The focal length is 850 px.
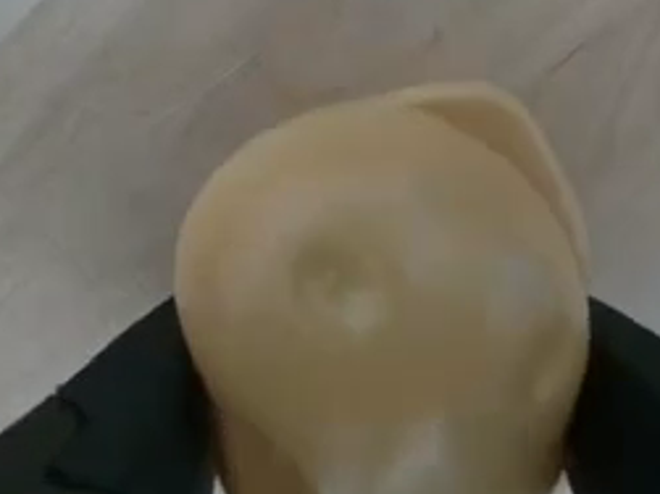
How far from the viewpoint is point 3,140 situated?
10.1cm

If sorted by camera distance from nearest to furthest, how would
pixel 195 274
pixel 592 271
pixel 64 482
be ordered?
pixel 64 482, pixel 195 274, pixel 592 271

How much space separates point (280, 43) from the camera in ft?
0.322

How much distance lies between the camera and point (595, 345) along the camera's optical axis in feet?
0.299

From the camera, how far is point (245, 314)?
0.269ft

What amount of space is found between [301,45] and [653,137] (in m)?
0.045

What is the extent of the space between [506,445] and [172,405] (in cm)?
3.3

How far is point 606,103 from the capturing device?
0.338ft

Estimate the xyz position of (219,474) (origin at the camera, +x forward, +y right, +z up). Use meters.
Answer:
(0.088, -0.011, -0.023)

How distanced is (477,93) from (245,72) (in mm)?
27

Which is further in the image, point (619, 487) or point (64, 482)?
point (619, 487)

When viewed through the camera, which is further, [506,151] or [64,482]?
[506,151]

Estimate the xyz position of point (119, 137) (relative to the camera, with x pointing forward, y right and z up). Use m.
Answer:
(0.102, -0.025, 0.013)

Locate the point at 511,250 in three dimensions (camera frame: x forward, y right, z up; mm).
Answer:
(83, 18, 0)

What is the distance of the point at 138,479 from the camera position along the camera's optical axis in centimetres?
6.5

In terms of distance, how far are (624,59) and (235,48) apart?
0.046 meters

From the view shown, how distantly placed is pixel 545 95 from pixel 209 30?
0.041 meters

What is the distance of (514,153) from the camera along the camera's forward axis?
0.297ft

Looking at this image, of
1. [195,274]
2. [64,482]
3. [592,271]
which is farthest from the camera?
[592,271]

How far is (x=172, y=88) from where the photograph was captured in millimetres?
100

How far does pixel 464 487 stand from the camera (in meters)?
0.085

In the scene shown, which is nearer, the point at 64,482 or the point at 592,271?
the point at 64,482
